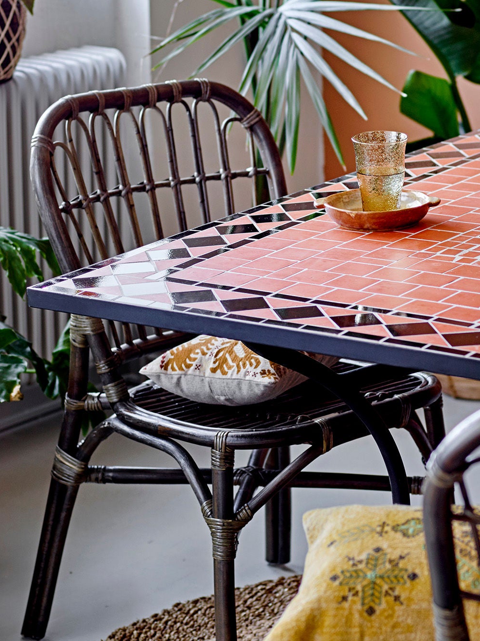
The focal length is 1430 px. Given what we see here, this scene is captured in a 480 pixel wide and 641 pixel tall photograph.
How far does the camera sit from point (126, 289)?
2011 millimetres

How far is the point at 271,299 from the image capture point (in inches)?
75.9

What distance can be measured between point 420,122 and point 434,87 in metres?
0.11

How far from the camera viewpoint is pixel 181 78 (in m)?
4.10

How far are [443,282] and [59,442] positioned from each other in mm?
933

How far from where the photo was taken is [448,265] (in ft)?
6.67

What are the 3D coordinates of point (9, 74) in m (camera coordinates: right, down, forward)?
(-0.55, -0.59, 3.44)

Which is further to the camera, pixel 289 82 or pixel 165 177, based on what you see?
pixel 165 177

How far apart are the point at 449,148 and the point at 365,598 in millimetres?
1410

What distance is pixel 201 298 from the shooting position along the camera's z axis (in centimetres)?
195

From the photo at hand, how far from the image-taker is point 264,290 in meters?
1.97

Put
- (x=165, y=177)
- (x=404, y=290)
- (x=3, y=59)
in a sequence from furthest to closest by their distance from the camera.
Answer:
(x=165, y=177), (x=3, y=59), (x=404, y=290)

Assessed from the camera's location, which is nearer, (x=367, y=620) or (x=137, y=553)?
(x=367, y=620)

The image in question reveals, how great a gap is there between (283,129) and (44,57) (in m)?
0.74

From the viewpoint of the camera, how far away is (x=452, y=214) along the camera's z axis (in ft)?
7.57

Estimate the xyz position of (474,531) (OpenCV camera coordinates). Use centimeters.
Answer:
(22, 20, 134)

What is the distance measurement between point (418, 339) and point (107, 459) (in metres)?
1.87

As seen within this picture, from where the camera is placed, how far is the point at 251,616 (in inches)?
107

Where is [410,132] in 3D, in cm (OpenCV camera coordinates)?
(53, -58, 441)

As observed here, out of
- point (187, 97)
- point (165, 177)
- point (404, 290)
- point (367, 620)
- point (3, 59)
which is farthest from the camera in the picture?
point (165, 177)

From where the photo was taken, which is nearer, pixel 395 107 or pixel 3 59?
pixel 3 59

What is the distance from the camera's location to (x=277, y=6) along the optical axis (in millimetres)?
3474

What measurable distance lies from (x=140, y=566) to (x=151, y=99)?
0.95 m
